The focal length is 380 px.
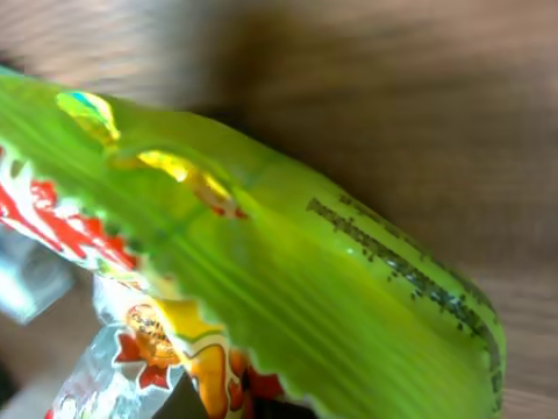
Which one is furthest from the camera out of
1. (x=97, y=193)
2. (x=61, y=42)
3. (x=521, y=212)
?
(x=61, y=42)

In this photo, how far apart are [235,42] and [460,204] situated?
6.1cm

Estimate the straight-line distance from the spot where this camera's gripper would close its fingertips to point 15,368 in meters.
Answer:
0.321

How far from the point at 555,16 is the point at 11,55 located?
0.143 meters

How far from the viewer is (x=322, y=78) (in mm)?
81

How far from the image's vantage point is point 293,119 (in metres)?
0.088

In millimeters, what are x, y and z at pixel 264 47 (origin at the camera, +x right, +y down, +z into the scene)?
(-3, -36, 82)

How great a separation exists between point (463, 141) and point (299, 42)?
3.8 centimetres

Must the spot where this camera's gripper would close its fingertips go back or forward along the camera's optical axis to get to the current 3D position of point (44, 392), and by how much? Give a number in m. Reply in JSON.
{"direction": "forward", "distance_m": 0.214}

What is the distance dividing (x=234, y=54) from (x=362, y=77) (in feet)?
0.097

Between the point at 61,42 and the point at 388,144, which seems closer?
the point at 388,144

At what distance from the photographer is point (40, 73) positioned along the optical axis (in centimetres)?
11.4

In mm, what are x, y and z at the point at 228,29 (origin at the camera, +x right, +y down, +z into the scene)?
(-11, -40, 84)

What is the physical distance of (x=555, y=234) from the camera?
7.9cm

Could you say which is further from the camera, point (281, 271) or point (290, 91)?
point (290, 91)

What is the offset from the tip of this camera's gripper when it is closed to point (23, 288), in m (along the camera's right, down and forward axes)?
(-0.098, -0.002, 0.053)

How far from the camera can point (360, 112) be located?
0.268ft

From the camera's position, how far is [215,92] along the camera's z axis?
0.305ft

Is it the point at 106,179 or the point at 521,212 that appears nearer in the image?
the point at 106,179

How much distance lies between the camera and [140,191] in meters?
0.061

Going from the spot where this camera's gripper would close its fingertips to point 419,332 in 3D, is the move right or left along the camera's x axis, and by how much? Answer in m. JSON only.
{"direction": "right", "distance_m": 0.034}

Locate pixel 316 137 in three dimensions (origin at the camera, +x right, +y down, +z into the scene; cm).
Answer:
(0.9, -1.7, 8.9)

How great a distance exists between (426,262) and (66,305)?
0.190 metres

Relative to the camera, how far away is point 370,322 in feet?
0.217

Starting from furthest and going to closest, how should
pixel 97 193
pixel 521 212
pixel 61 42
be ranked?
pixel 61 42 → pixel 521 212 → pixel 97 193

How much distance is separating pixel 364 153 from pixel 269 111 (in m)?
0.024

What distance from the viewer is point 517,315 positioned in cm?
9.1
